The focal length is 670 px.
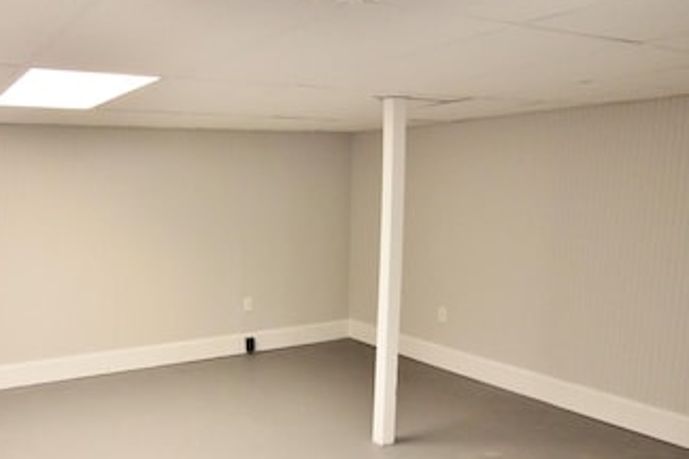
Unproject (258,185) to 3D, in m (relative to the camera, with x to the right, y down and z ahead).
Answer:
(-0.79, -0.38, 6.04)

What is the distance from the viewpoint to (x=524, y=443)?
4306mm

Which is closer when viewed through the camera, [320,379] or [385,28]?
[385,28]

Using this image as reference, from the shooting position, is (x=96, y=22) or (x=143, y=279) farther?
(x=143, y=279)

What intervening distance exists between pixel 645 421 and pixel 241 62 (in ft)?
11.5

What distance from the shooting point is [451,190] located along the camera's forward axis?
227 inches

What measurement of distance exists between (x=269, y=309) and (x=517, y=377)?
220 cm

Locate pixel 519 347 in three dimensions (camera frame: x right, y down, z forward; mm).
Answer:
(1265, 899, 5307)

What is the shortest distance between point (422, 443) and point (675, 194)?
2.09m

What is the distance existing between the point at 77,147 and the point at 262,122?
4.71 feet

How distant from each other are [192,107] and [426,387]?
2.78m

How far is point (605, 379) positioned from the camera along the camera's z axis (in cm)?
480

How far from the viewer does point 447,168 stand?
19.0 feet

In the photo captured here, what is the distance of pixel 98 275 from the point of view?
5153mm

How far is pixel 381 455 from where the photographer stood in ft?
13.0

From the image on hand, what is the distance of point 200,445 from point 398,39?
2708 mm

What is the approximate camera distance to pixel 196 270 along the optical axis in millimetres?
5719

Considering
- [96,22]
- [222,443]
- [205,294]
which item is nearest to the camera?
[96,22]

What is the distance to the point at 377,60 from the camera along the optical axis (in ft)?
8.93

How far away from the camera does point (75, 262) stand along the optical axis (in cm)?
503

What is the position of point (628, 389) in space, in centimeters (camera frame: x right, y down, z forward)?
(178, 106, 469)

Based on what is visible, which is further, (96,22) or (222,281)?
(222,281)

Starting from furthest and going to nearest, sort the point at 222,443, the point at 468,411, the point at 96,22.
the point at 468,411 → the point at 222,443 → the point at 96,22
